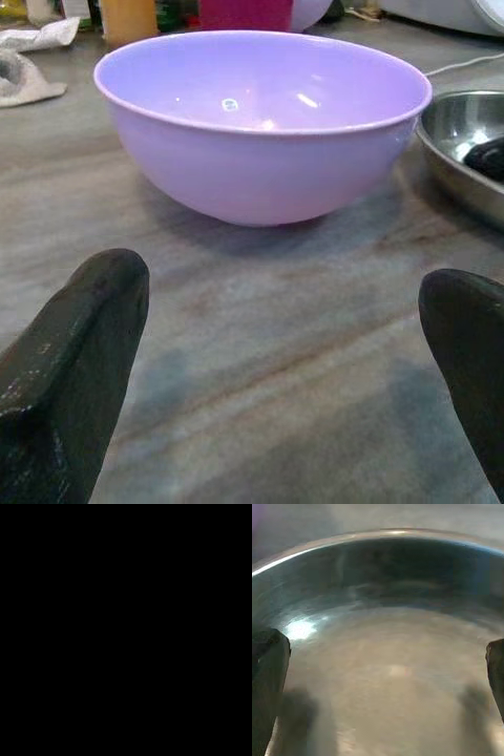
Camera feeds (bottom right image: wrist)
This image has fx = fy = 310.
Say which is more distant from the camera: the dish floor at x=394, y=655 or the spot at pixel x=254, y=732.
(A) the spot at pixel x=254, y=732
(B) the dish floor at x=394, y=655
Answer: (B) the dish floor at x=394, y=655
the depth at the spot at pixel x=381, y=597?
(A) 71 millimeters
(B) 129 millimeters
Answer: (B) 129 millimeters
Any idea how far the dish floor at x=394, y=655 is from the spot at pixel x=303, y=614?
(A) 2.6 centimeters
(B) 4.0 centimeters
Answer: (B) 4.0 centimeters
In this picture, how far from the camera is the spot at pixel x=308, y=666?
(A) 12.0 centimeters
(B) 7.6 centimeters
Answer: (A) 12.0 centimeters
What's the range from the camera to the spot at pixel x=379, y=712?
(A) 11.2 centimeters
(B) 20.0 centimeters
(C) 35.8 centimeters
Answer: (A) 11.2 centimeters
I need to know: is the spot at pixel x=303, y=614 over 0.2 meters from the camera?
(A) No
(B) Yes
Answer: (A) No
